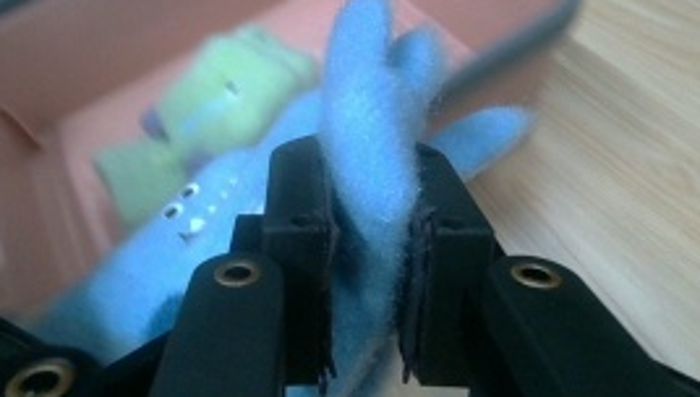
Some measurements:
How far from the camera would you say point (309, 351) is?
It's about 0.077 meters away.
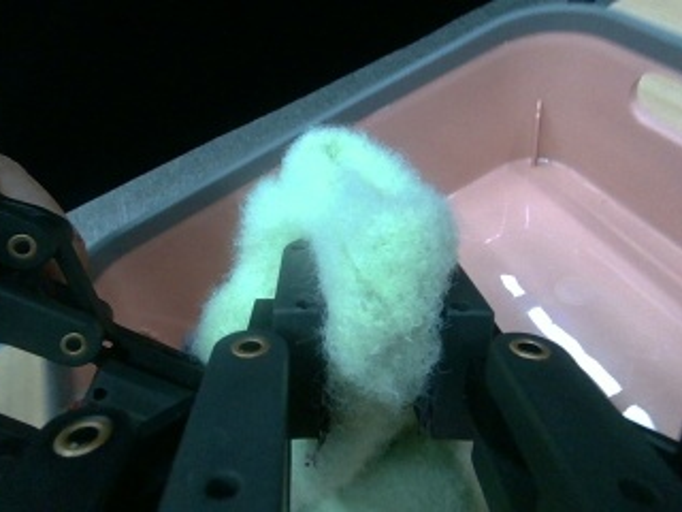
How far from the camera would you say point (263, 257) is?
It's about 0.091 meters away.
